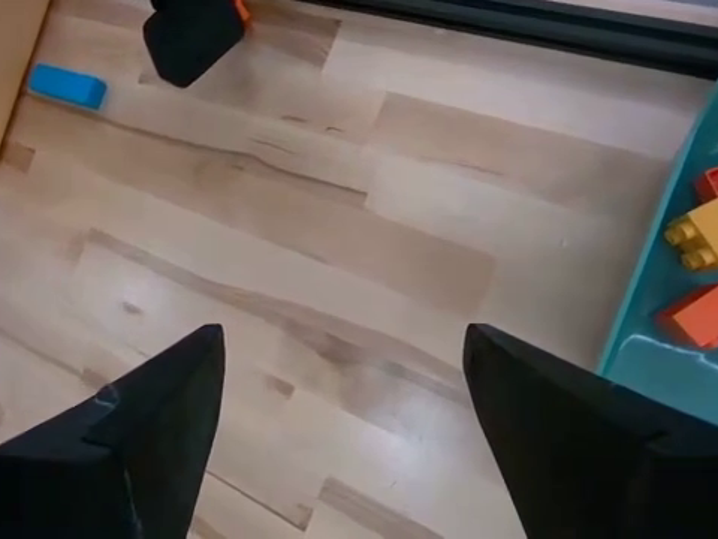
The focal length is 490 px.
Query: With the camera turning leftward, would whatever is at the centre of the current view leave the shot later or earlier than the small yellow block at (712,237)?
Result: later
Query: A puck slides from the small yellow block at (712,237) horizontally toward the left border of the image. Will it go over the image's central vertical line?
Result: yes
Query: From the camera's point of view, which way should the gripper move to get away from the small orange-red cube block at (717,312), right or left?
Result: left
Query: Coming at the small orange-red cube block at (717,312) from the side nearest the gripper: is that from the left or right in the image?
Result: left
